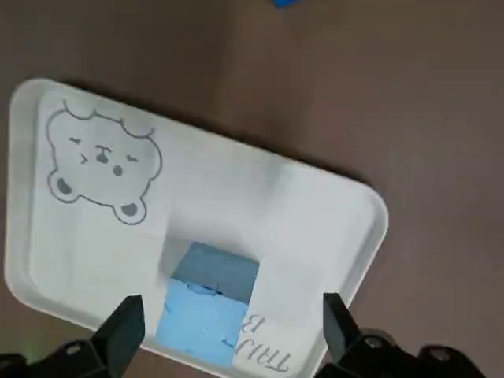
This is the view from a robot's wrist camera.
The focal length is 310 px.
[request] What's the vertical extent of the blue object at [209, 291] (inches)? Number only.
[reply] 2.4
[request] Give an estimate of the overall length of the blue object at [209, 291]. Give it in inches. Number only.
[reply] 3.3
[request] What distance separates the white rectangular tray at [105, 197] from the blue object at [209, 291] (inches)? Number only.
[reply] 5.1
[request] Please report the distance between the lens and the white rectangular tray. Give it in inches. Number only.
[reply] 10.6
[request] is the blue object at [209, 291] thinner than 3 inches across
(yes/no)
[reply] Yes
